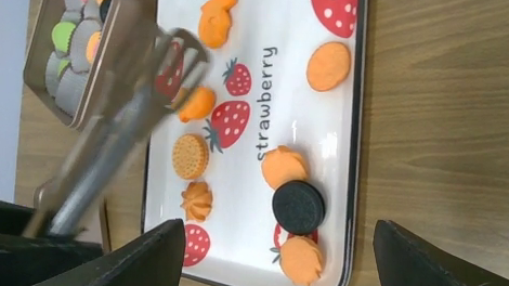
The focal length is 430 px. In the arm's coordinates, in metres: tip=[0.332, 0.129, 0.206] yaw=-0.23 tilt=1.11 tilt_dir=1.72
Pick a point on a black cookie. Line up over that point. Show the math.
Black cookie: pixel (298, 202)
Spot straight below the gripper: (441, 207)
Error right in the picture: about -0.107 m
Error up in the picture: about 0.005 m
Picture right, in the arm's axes = (cos(yaw), sin(yaw)) = (cos(-0.23), sin(-0.23)) = (0.974, -0.228)
Picture up, in the arm's axes = (-sin(yaw), cos(yaw)) = (0.228, 0.974)
Move = error right * picture right + error up * picture up = -0.107 * (0.974, -0.228) + 0.005 * (0.228, 0.974) = (-0.103, 0.029) m
Target = tip + move = (0.332, 0.129) + (-0.103, 0.029) = (0.229, 0.158) m
Distance to move = sqrt((-0.103)^2 + 0.029^2) = 0.107 m
Lined up before the move (within 0.02 m)? 0.107 >= 0.02, so no
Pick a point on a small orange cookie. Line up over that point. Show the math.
Small orange cookie: pixel (190, 153)
Spot straight below the gripper: (441, 207)
Error right in the picture: about -0.249 m
Error up in the picture: about 0.057 m
Picture right, in the arm's axes = (cos(yaw), sin(yaw)) = (cos(-0.23), sin(-0.23)) = (0.974, -0.228)
Picture up, in the arm's axes = (-sin(yaw), cos(yaw)) = (0.228, 0.974)
Move = error right * picture right + error up * picture up = -0.249 * (0.974, -0.228) + 0.057 * (0.228, 0.974) = (-0.230, 0.112) m
Target = tip + move = (0.332, 0.129) + (-0.230, 0.112) = (0.102, 0.241) m
Distance to move = sqrt((-0.230)^2 + 0.112^2) = 0.256 m
Lined up before the move (within 0.02 m)? 0.256 >= 0.02, so no
